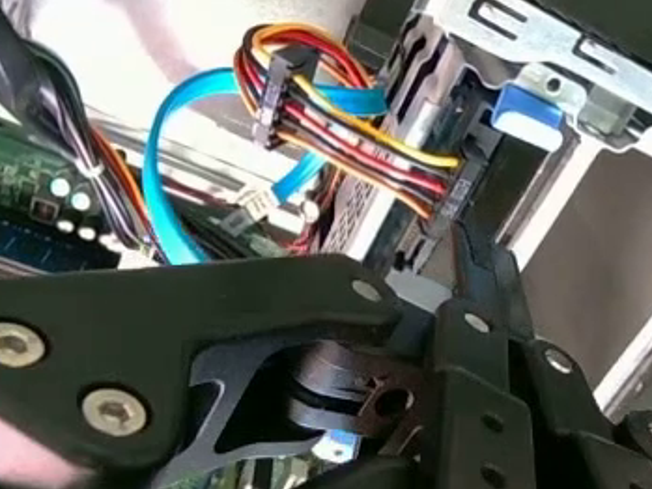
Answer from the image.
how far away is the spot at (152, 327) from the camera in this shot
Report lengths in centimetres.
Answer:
approx. 8.6 cm
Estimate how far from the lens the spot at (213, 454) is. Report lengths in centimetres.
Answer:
approx. 10.0 cm
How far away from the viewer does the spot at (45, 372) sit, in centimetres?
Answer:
approx. 7.4 cm
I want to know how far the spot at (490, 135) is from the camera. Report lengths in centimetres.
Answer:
approx. 18.2 cm
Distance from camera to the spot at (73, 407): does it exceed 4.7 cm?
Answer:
yep
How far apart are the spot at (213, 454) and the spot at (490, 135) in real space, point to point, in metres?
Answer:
approx. 0.113 m
